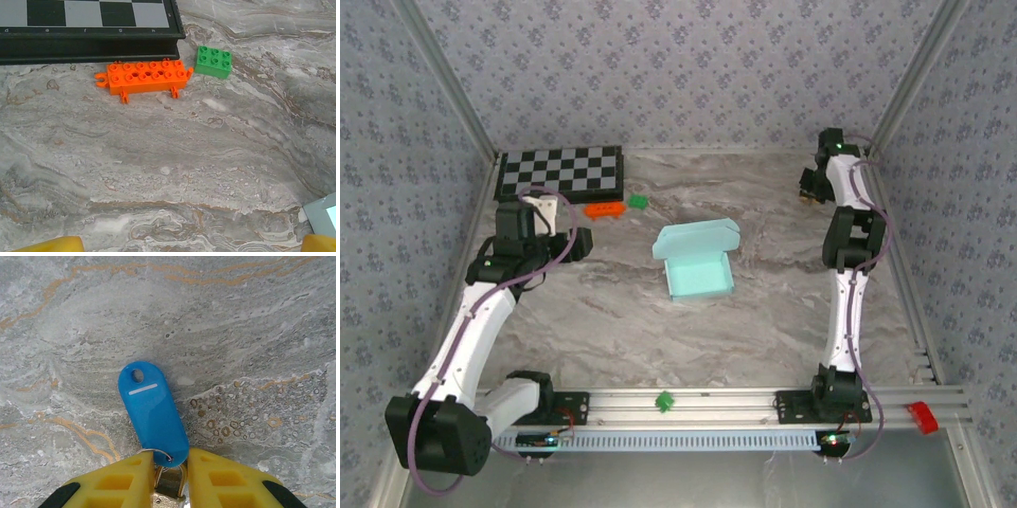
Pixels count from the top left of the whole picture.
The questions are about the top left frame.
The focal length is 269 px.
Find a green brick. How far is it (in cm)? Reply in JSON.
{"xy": [213, 60], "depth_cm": 36.0}
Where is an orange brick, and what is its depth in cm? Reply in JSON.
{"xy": [144, 76], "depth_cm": 32.8}
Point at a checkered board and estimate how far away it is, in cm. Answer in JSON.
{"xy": [68, 20], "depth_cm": 30.6}
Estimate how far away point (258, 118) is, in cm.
36.6
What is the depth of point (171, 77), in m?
0.336
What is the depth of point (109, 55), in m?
0.338
